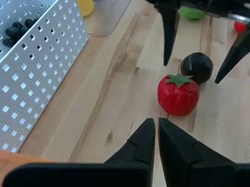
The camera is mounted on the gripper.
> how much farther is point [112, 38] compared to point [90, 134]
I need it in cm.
Point [112, 38] is farther by 12.1 cm.
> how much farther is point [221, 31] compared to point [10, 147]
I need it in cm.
Point [221, 31] is farther by 12.8 cm.
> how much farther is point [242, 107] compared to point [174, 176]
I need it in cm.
Point [242, 107] is farther by 22.7 cm.
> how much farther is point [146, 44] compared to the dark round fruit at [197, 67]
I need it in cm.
Point [146, 44] is farther by 10.2 cm.
